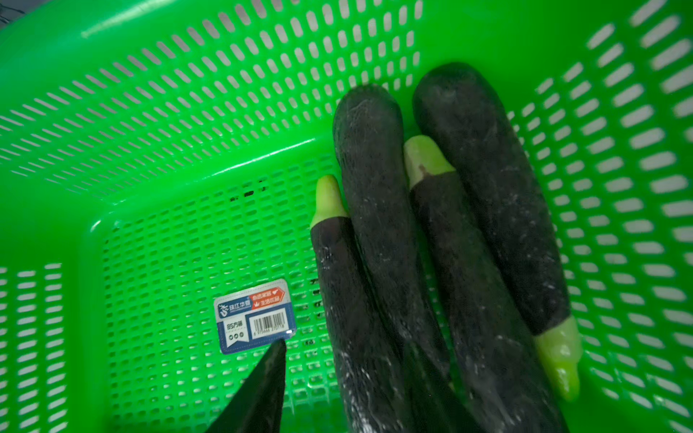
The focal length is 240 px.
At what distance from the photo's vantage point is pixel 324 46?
0.112 m

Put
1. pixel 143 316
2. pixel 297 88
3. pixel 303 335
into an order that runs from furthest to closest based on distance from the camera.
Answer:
pixel 143 316 > pixel 303 335 > pixel 297 88

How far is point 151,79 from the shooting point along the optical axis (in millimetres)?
111

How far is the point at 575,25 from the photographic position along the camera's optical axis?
0.284 ft

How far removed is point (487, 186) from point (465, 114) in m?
0.034

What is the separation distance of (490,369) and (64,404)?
0.267 meters

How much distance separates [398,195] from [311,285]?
0.078 meters

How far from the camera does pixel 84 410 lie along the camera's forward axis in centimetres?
17.0

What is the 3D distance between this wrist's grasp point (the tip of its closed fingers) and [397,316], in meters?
0.034

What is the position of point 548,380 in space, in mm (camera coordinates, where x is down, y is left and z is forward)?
(66, -86, 103)

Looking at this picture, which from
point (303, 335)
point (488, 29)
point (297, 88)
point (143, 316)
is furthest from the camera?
point (143, 316)

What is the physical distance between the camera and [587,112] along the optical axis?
96 millimetres

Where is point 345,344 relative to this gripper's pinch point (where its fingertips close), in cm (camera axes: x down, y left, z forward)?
(0.8, 0.0, 2.2)

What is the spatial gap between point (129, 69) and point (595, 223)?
0.208 metres

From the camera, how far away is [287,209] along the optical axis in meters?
0.165

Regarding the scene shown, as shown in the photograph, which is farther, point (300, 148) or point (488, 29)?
point (300, 148)

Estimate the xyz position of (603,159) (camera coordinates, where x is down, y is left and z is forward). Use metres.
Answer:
(-0.020, -0.101, 0.095)

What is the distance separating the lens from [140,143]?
0.463 ft

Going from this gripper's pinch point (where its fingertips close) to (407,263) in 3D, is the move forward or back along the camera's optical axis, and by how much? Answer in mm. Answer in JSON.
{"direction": "forward", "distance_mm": 22}

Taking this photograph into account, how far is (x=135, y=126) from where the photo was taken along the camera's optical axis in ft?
0.431

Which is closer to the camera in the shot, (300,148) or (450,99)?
(450,99)

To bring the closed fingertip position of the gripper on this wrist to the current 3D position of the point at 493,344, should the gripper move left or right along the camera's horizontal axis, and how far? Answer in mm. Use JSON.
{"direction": "right", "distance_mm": 66}

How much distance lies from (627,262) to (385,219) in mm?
94

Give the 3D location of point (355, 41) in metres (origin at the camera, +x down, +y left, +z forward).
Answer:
(-0.074, -0.005, 0.112)

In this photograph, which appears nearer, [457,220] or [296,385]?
[457,220]

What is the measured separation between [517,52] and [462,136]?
0.124 feet

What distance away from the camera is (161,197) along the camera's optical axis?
0.181m
